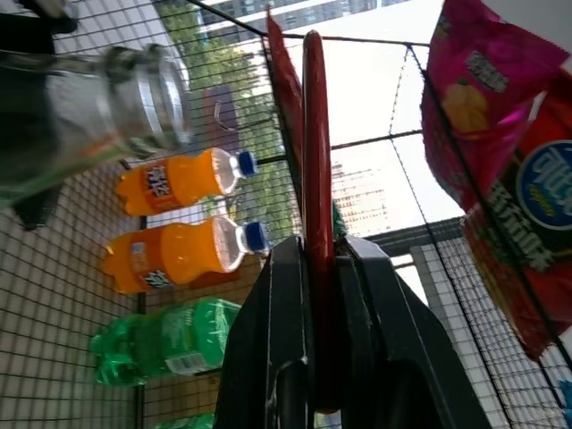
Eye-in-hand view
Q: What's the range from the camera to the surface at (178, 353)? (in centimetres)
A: About 28.2 cm.
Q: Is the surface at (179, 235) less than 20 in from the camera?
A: Yes.
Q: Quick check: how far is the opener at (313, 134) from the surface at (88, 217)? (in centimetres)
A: Just about 31.9 cm.
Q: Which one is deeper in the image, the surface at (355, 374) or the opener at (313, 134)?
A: I think the opener at (313, 134).
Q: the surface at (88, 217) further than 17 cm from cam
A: Yes.
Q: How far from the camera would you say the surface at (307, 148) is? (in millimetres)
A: About 81 mm from the camera.
